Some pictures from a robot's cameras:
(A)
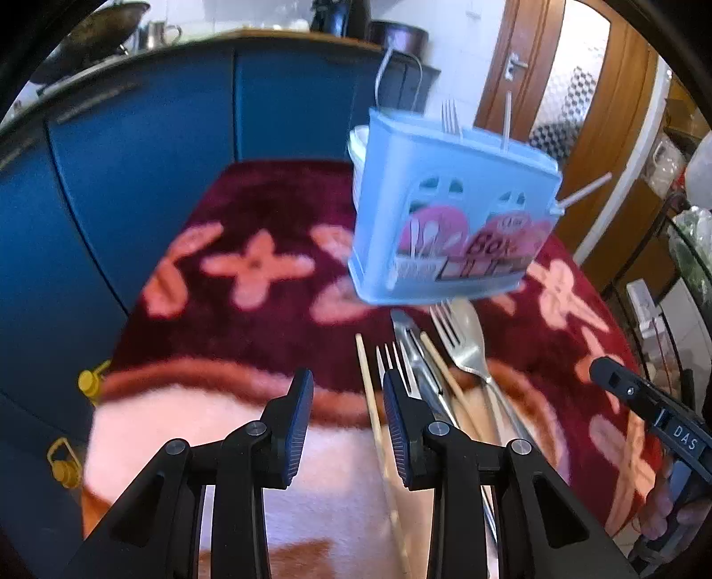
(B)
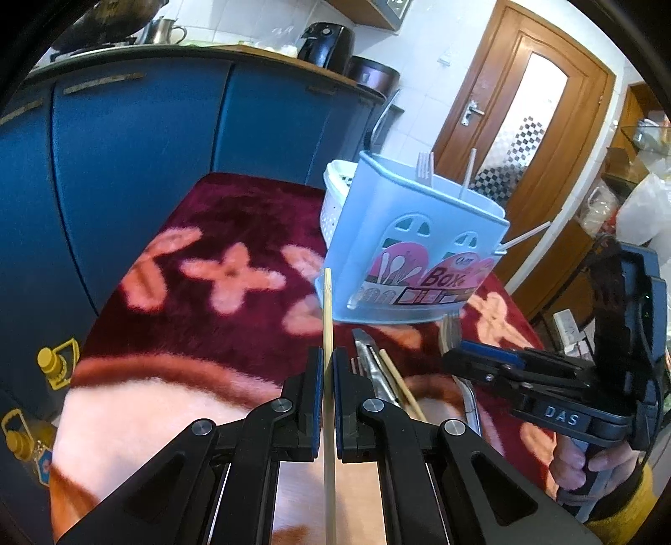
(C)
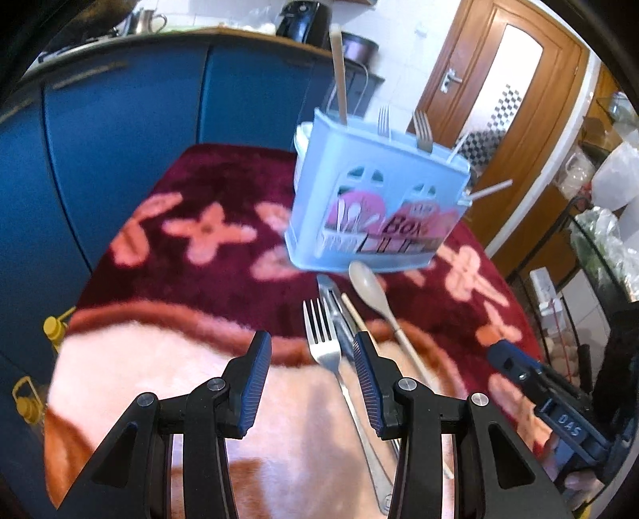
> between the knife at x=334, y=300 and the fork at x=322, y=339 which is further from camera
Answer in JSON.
{"result": "knife"}
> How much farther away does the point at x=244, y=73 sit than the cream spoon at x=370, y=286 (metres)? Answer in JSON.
{"result_m": 0.253}
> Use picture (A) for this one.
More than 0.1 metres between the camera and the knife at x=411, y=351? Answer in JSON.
{"result": true}
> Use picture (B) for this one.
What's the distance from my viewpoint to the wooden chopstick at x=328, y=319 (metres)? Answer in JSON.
{"result_m": 0.138}
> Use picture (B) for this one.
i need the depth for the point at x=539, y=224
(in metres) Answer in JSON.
{"result_m": 1.165}
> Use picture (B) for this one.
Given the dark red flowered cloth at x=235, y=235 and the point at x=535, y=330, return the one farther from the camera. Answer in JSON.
{"result": "point at x=535, y=330"}
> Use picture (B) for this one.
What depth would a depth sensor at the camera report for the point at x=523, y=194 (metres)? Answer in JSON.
{"result_m": 1.156}
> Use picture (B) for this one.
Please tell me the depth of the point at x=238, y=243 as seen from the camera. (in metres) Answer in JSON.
{"result_m": 0.275}
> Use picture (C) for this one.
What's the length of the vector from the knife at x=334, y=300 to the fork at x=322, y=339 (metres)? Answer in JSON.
{"result_m": 0.042}
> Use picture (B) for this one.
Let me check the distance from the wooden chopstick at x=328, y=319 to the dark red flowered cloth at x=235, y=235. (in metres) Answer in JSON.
{"result_m": 0.197}
